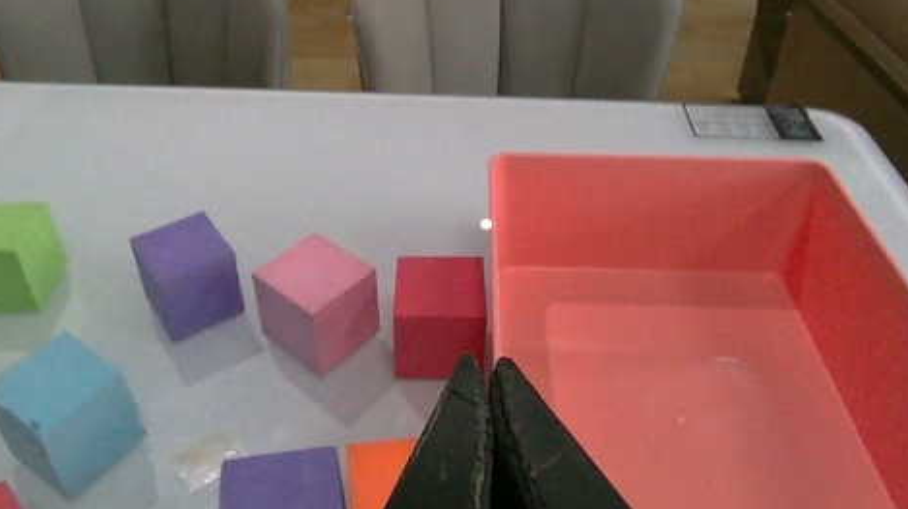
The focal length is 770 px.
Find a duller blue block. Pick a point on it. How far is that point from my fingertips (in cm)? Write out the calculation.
Where the fingertips would meet: pixel (483, 383), depth ≈ 10.0 cm
Duller blue block: pixel (62, 409), depth ≈ 42.5 cm
Forward = object depth - fingertip depth = 42.5 - 10.0 = 32.5 cm
Right of the fingertips ≈ -20.8 cm
Down from the fingertips ≈ 8.8 cm
Total distance = sqrt(forward^2 + right^2 + down^2) = sqrt(32.5^2 + (-20.8)^2 + 8.8^2) = 39.6 cm
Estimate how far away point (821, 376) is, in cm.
52.4
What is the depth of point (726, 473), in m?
0.46
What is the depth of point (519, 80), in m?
1.16
